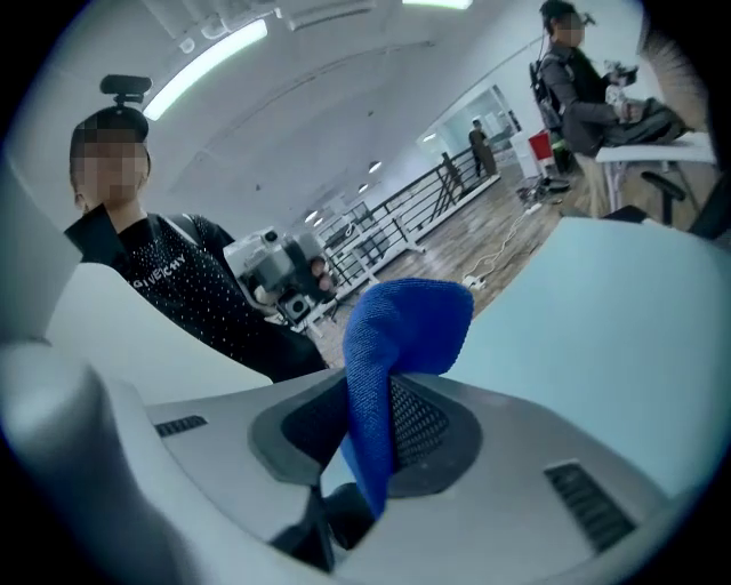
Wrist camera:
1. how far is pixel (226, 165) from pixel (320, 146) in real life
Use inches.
81.5 inches.
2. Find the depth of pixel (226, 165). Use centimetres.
221.6 centimetres.
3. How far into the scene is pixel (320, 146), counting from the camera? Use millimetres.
3271 millimetres.
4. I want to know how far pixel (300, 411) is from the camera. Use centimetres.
6.2 centimetres.
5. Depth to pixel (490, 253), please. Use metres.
1.730 metres.
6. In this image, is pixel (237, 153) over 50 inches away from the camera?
Yep.
